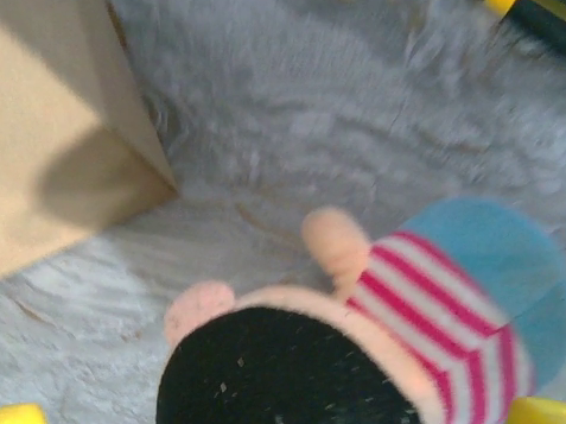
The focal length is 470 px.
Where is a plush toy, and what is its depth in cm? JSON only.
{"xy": [311, 405], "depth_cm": 13.8}
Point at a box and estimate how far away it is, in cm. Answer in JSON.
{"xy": [26, 150], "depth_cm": 16.3}
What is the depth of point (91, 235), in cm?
26.0
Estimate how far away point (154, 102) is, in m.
0.270
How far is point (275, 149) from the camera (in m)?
0.256
